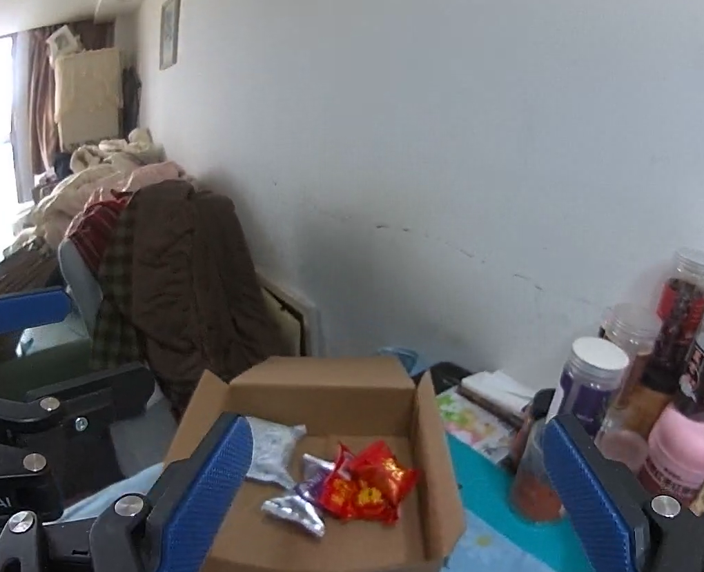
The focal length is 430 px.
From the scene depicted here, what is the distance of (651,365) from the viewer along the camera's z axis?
0.392 m

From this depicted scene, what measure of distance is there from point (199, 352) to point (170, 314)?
11.9cm

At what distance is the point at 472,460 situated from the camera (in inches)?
19.99

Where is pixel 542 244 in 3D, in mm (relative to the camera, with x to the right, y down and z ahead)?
(265, -60, 552)

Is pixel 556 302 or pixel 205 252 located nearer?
pixel 556 302

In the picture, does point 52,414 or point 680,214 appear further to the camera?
point 680,214

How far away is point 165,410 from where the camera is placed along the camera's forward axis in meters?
0.911

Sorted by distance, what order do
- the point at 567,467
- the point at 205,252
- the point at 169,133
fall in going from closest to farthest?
the point at 567,467 → the point at 205,252 → the point at 169,133

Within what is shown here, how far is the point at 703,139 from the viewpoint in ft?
1.089

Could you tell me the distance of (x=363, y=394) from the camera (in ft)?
1.667

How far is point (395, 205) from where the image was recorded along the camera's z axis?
77.5 centimetres

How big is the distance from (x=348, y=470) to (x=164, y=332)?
1.998ft

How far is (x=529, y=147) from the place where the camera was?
52.7cm

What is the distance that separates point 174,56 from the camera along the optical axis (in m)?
1.675

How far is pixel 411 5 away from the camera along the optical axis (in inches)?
24.30

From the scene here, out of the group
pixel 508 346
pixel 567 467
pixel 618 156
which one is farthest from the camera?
pixel 508 346

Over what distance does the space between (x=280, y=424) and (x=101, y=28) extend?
3.473 m

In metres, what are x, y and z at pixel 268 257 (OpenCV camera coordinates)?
(-0.249, -0.085, 1.255)

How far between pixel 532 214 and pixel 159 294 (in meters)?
0.751

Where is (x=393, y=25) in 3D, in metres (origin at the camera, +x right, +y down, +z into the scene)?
(0.062, -0.470, 0.662)

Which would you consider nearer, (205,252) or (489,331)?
(489,331)

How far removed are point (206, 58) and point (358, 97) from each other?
3.152 ft

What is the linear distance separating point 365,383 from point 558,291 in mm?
296
